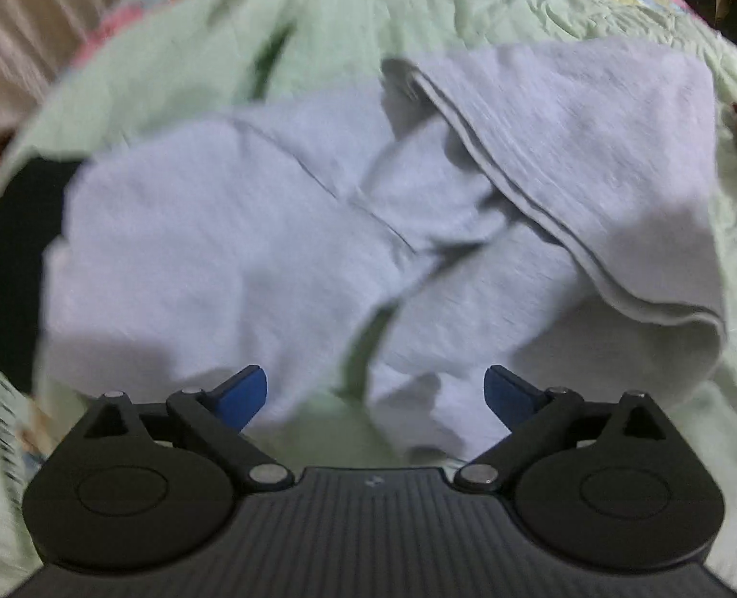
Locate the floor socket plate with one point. no floor socket plate in this image
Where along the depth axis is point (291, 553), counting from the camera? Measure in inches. 1.7in
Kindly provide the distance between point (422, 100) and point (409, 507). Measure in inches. 9.2in
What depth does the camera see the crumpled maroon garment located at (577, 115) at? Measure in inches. crumpled maroon garment not found
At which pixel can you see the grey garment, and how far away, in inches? (417, 220), 7.3in
